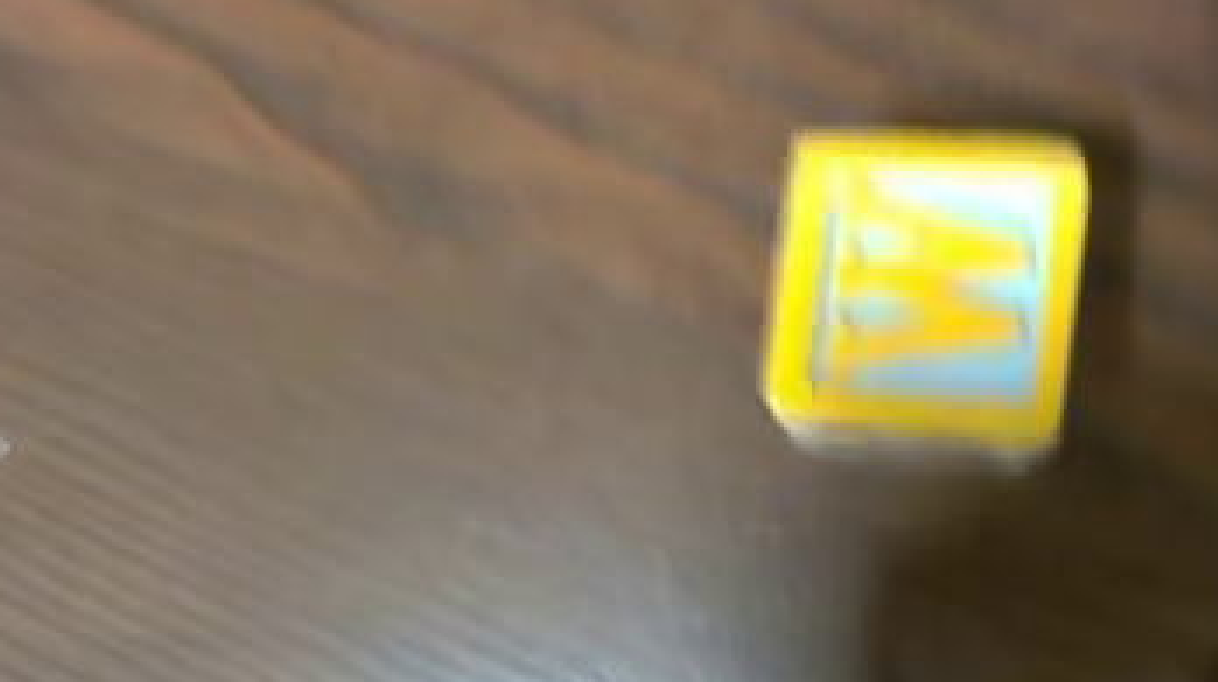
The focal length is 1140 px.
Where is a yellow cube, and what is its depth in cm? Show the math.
Position in the image: (932, 285)
Edge pixels: (773, 276), (1076, 302)
Size in the image = sqrt((1076 - 773)^2 + (302 - 276)^2) = 304 px
Physical size: about 3.1 cm
Distance from the camera = focal length * physical size / size in the image = 1140 * 3.1 / 304 = 11.6 cm
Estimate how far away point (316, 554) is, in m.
0.163
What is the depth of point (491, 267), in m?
0.159
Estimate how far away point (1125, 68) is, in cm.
14.2
